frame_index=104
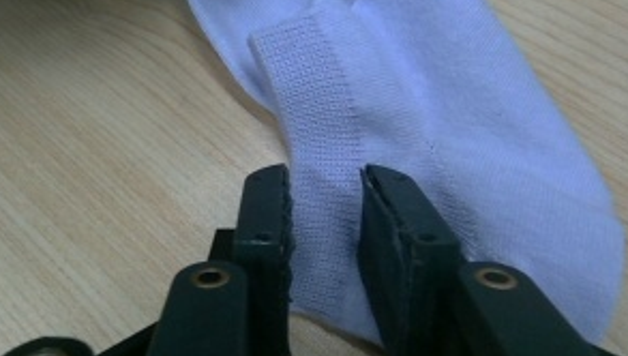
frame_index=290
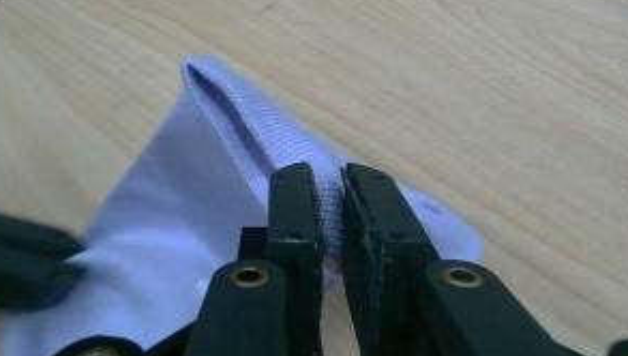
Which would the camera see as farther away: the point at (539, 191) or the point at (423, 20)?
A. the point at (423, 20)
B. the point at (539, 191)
A. the point at (423, 20)
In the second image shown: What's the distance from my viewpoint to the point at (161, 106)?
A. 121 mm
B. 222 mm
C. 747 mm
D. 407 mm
B. 222 mm
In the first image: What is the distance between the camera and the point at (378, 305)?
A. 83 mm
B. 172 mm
A. 83 mm
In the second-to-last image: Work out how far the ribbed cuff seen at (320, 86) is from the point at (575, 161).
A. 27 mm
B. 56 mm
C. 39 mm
B. 56 mm
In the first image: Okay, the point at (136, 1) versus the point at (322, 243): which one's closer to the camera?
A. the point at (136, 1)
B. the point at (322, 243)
B. the point at (322, 243)
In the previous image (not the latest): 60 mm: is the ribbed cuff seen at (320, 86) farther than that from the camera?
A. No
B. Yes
B. Yes
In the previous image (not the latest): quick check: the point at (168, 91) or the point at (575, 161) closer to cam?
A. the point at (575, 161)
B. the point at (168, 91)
A. the point at (575, 161)
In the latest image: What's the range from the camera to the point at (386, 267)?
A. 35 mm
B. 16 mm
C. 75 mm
C. 75 mm
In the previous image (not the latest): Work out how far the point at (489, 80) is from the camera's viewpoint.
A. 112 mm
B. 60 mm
A. 112 mm
